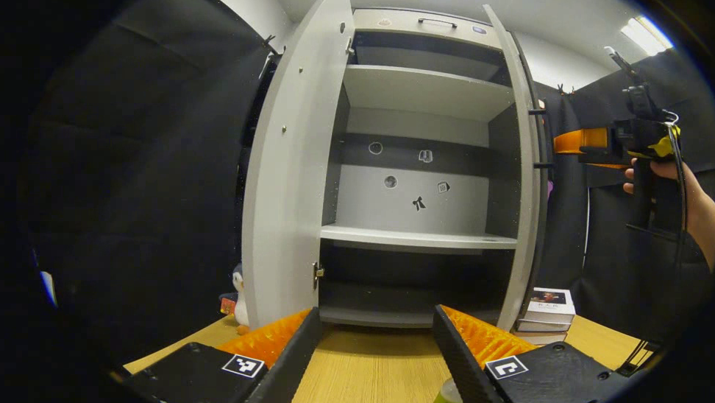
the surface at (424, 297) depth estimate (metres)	0.529
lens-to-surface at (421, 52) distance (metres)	0.539
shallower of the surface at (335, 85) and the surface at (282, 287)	surface at (282, 287)
